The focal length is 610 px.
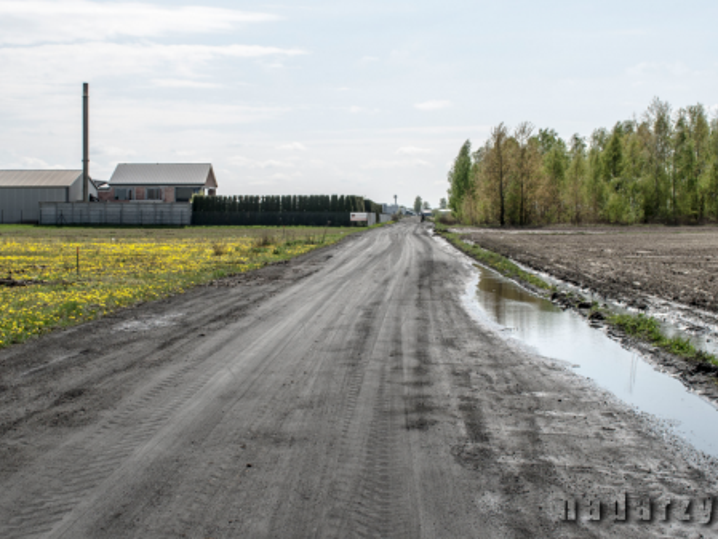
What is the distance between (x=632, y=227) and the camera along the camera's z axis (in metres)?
65.1

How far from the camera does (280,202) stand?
78189 millimetres

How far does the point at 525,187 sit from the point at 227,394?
220ft

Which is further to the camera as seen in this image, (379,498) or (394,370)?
(394,370)

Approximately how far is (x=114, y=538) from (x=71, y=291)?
11.8 m

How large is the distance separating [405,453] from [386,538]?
4.34 feet

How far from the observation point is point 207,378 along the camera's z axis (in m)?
7.13

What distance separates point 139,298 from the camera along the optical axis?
13744 mm

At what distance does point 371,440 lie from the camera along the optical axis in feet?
17.1

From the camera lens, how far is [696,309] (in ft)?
42.0

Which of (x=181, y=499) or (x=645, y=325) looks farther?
(x=645, y=325)

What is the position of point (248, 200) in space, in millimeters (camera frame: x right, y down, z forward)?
(-14099, -8766, 77421)

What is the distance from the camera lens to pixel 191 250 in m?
30.3

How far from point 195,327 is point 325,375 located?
394cm

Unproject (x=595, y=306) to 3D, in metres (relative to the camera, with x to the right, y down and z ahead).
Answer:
(5.05, 0.79, 13.25)

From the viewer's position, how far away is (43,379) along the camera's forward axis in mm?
6983

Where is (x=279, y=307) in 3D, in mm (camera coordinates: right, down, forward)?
(-1676, 803, 12714)

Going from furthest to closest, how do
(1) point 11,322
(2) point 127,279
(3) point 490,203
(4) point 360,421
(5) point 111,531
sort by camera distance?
(3) point 490,203, (2) point 127,279, (1) point 11,322, (4) point 360,421, (5) point 111,531

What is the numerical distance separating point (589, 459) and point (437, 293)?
1032cm

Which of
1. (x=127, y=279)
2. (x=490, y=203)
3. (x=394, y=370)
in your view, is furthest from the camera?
(x=490, y=203)

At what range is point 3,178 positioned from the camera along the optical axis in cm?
7569

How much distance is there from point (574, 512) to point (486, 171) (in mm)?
68989
